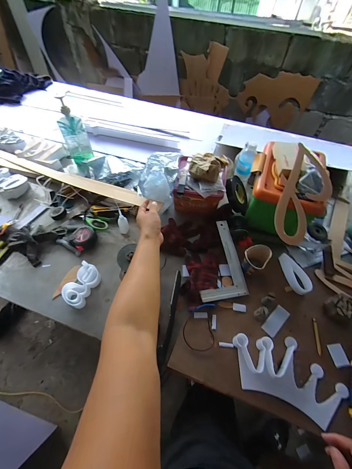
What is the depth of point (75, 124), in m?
0.833
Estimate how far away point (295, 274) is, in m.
0.670
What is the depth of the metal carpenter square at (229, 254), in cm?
70.0
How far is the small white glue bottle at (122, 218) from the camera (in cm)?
75.3
